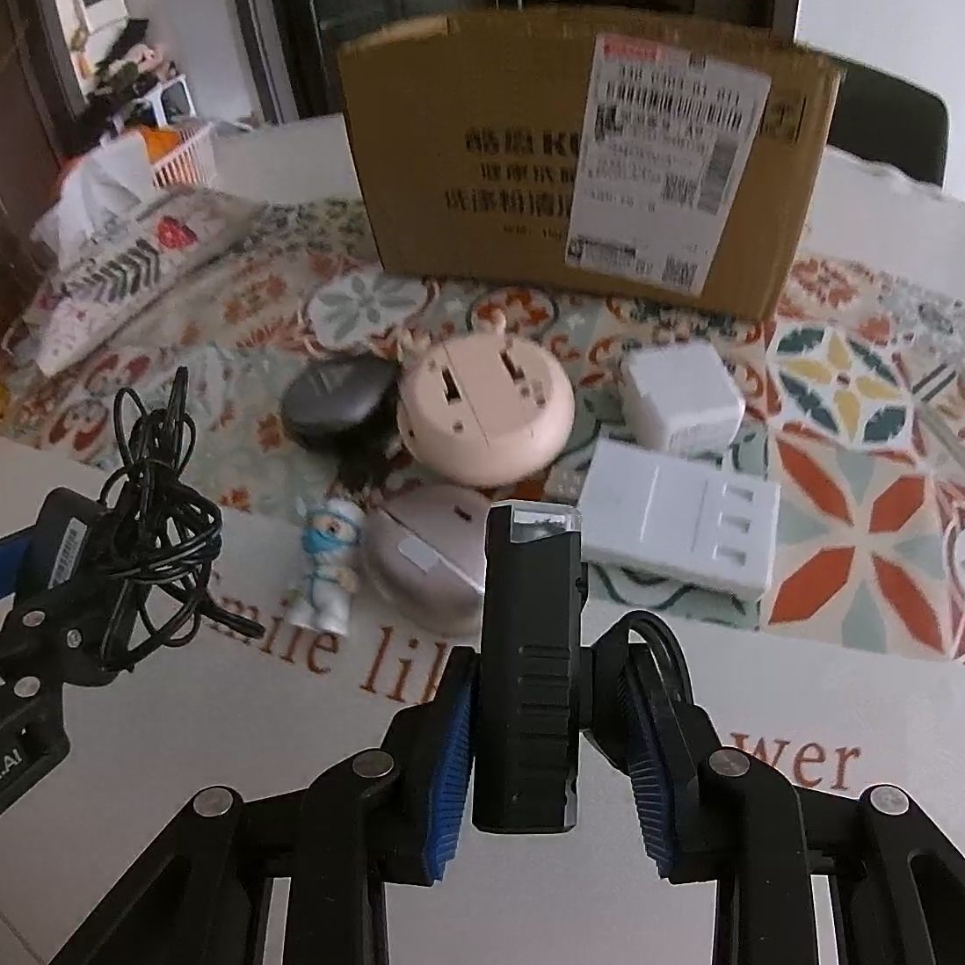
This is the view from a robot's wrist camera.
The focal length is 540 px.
<question>Ignore everything else; how wide is the pale pink round gadget at [484, 402], in m?</question>
<answer>0.071 m</answer>
<question>For this image, determine the depth of the small plastic figurine at [328, 582]. [m]</question>
<answer>0.185 m</answer>
